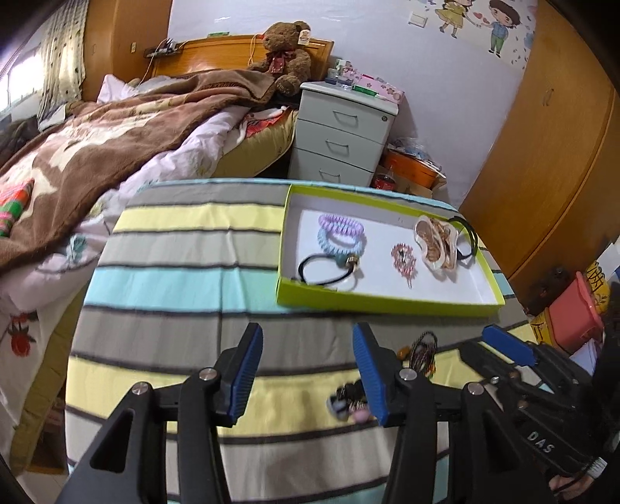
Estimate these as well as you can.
The distance from the camera to the spot at pixel 317,103 is 801 mm.
For the spot at pixel 336,461 versus the spot at pixel 353,312, the deeper object is the spot at pixel 353,312.
The spot at pixel 361,178 sits 991 mm from the camera.
The camera is separated from the spot at pixel 121,325 by 159 mm.
The segment joining the spot at pixel 336,461 and the spot at pixel 336,106 has a length of 1026 mm.
